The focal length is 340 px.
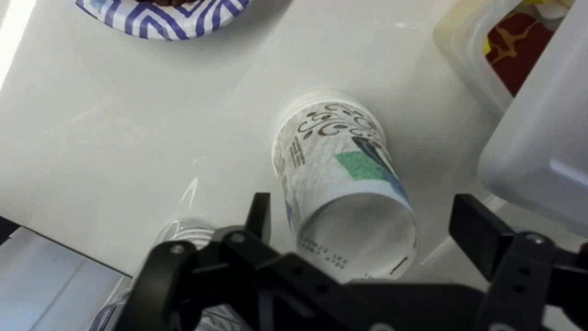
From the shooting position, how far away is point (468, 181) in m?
0.31

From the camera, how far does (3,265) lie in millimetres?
276

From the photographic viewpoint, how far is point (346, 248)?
6.87 inches

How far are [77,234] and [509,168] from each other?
349mm

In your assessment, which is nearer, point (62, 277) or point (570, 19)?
point (570, 19)

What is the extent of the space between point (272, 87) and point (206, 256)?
7.11 inches

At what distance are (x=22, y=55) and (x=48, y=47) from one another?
0.02 m

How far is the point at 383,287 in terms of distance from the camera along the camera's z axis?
9.4 cm

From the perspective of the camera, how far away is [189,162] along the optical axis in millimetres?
291

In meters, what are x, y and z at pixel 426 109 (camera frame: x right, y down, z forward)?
(0.109, -0.048, 0.280)

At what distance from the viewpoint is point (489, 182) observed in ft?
0.55

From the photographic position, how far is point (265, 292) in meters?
0.09

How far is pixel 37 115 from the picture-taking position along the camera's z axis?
0.27 m

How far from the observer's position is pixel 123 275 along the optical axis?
1.105ft

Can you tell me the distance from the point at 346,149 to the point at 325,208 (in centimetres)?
4.6

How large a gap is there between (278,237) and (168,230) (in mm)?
103

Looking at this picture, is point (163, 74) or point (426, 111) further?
point (426, 111)

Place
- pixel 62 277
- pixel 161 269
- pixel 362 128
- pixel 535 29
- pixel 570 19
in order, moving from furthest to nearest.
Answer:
pixel 62 277 > pixel 535 29 > pixel 362 128 > pixel 570 19 > pixel 161 269

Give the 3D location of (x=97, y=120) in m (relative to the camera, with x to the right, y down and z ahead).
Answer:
(-0.161, -0.038, 0.273)

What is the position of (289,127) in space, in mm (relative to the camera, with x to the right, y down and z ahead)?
(-5, -30, 255)

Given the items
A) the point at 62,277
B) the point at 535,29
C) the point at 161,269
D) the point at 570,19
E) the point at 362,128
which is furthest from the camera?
the point at 62,277

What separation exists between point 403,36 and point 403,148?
0.09 meters

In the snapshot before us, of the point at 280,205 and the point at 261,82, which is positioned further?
the point at 280,205
